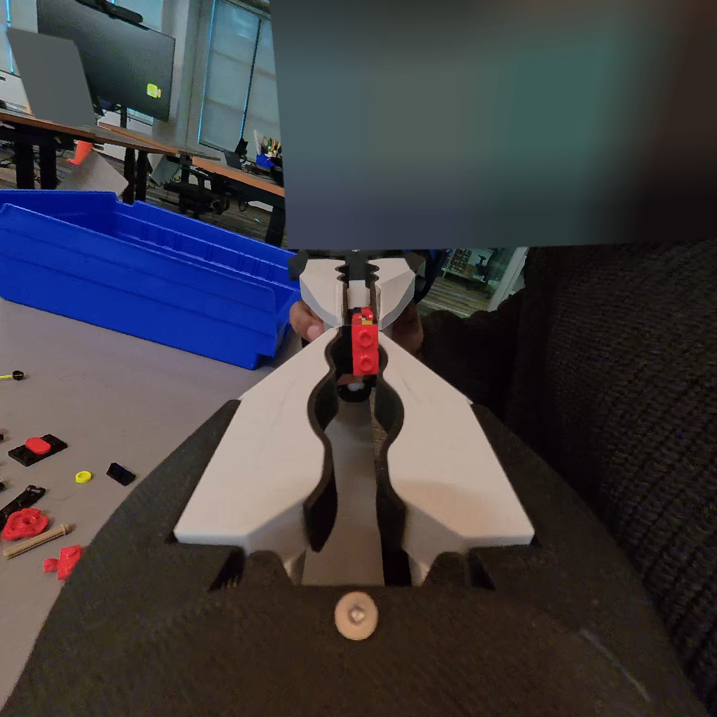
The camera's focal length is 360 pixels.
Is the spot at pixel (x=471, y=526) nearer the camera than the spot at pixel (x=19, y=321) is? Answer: Yes.
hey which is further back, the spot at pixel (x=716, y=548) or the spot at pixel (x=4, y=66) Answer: The spot at pixel (x=4, y=66).
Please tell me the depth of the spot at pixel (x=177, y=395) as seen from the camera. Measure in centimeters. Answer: Roughly 33.5 centimeters.
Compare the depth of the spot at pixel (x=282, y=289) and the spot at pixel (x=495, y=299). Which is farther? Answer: The spot at pixel (x=495, y=299).
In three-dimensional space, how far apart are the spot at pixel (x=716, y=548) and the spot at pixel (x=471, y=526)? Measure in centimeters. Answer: Roughly 10.8 centimeters.
